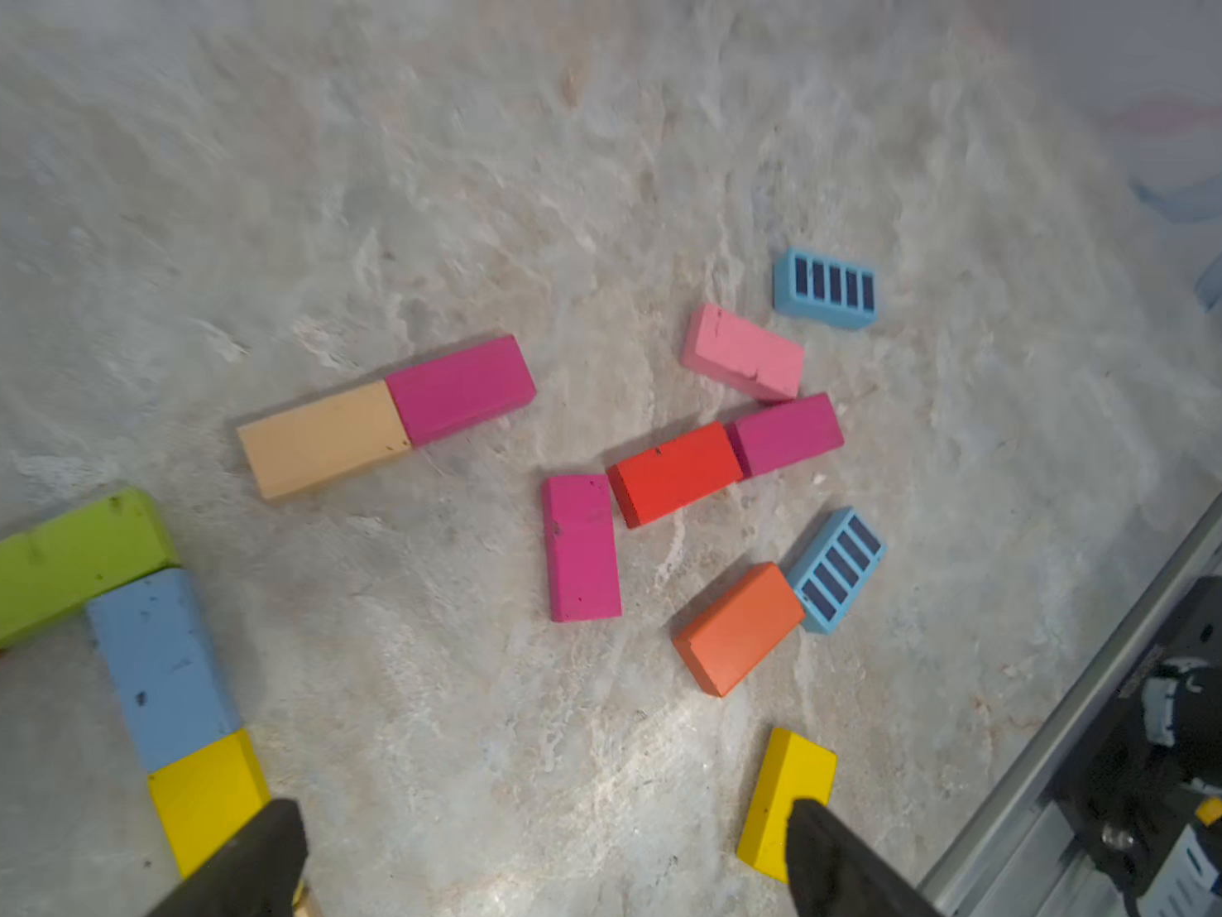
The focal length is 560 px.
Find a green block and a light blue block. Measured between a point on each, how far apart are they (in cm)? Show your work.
Green block: at (56, 562), depth ~ 19.4 cm
Light blue block: at (163, 671), depth ~ 19.7 cm
Difference across the image ~ 5.1 cm
Depth difference = 19.7 - 19.4 = 0.3 cm
Total distance = sqrt(difference across the image**2 + depth difference**2) = sqrt(5.1**2 + 0.3**2) = 5.1 cm
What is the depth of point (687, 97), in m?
0.319
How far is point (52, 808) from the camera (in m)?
0.195
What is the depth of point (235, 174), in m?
0.246
